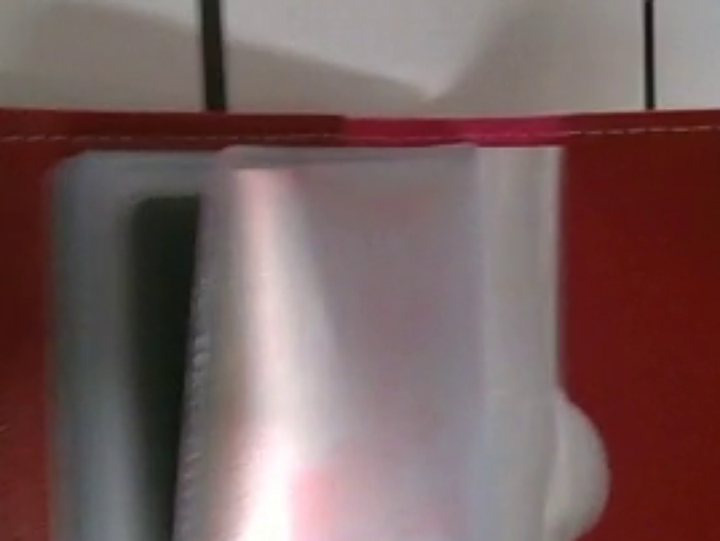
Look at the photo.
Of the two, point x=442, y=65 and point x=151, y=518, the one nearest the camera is point x=151, y=518.
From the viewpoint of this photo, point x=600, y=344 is 161 millimeters away.
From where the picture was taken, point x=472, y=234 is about 150 millimeters away.
